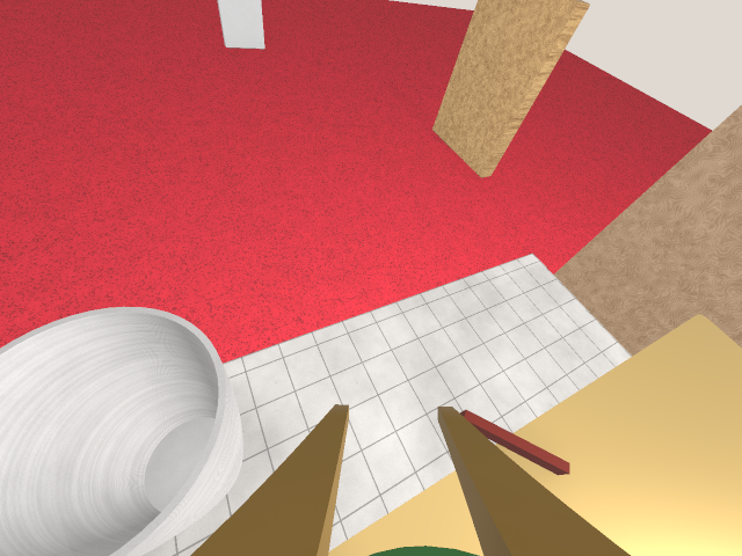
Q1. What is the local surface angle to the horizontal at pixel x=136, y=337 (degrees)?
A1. 87

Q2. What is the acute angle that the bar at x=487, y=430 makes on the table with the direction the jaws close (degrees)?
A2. 23

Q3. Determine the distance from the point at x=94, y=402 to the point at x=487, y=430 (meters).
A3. 0.280

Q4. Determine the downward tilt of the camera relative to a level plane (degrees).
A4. 52

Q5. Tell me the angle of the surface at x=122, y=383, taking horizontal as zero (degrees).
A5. 85

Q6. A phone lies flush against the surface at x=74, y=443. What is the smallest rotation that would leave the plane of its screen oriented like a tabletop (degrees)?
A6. 84

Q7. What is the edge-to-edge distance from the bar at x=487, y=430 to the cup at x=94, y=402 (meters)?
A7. 0.180

